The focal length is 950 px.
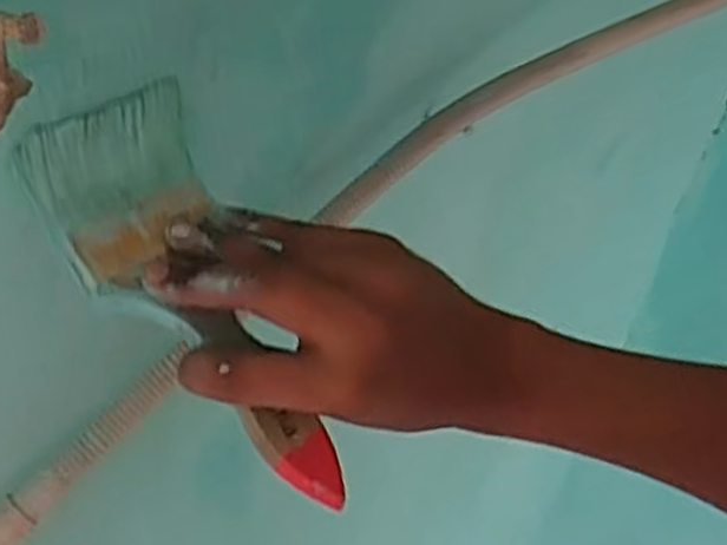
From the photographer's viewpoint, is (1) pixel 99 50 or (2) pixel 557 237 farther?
(2) pixel 557 237

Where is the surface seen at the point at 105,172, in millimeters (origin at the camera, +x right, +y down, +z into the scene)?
(-106, -41, 388)

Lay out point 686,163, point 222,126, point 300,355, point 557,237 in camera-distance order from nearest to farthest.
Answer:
point 300,355
point 222,126
point 686,163
point 557,237

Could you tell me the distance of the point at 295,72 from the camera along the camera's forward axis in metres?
0.46

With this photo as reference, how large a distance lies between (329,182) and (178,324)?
17.0cm

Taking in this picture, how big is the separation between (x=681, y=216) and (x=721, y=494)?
0.73 m

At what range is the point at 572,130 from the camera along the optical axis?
1101mm

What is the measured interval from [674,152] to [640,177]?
0.06 m

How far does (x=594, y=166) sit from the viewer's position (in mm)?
1127

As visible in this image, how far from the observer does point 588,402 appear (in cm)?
40.9

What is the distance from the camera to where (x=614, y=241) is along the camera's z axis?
1.17 m

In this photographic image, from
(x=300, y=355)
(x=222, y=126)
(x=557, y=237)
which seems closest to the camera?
(x=300, y=355)

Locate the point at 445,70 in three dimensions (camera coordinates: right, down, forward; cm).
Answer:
(4.9, -12.1, 56.8)

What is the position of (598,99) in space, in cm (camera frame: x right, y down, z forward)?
(26.1, -19.2, 106.0)

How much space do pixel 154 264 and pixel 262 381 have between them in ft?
0.23

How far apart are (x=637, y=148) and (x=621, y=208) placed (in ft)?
0.30

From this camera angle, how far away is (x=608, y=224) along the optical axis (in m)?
1.16

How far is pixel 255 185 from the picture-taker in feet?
1.57

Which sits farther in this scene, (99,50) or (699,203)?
(699,203)

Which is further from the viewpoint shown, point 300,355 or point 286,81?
point 286,81

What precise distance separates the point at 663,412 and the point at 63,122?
0.912 feet

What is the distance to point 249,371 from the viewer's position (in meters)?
0.35

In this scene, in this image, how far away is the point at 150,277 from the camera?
1.232ft
